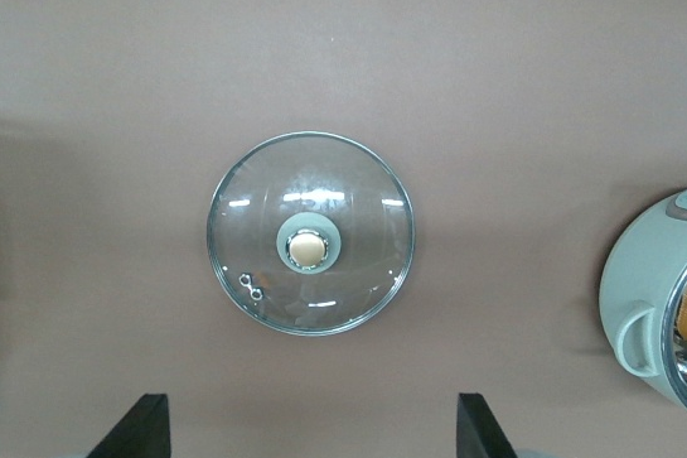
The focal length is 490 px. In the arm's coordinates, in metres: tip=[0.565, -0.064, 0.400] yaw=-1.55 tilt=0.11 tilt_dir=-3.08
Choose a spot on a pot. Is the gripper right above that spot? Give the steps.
Pot: at (644, 309)
Going straight down, the gripper lands at: (334, 204)
Error right in the picture ≈ 0.299 m
Error up in the picture ≈ -0.090 m
Picture right, in the arm's axes = (cos(yaw), sin(yaw)) = (cos(-1.55), sin(-1.55)) = (0.021, -1.000)
Picture up, in the arm's axes = (-sin(yaw), cos(yaw)) = (1.000, 0.021)
Move = error right × picture right + error up × picture up = 0.299 × (0.021, -1.000) + (-0.090) × (1.000, 0.021) = (-0.084, -0.301) m
Target = tip + move = (0.565, -0.064) + (-0.084, -0.301) = (0.481, -0.365) m
Distance to move = √((-0.084)² + (-0.301)²) = 0.313 m
Lined up (within 0.02 m)? 0.313 ≥ 0.02, so no
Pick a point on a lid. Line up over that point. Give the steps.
Lid: at (311, 234)
Going straight down, the gripper lands at: (334, 204)
Error right in the picture ≈ -0.025 m
Error up in the picture ≈ -0.026 m
Picture right, in the arm's axes = (cos(yaw), sin(yaw)) = (cos(-1.55), sin(-1.55)) = (0.021, -1.000)
Picture up, in the arm's axes = (-sin(yaw), cos(yaw)) = (1.000, 0.021)
Move = error right × picture right + error up × picture up = -0.025 × (0.021, -1.000) + (-0.026) × (1.000, 0.021) = (-0.027, 0.024) m
Target = tip + move = (0.565, -0.064) + (-0.027, 0.024) = (0.538, -0.040) m
Distance to move = √((-0.027)² + 0.024²) = 0.036 m
Already lined up (within 0.02 m)? 0.036 ≥ 0.02, so no
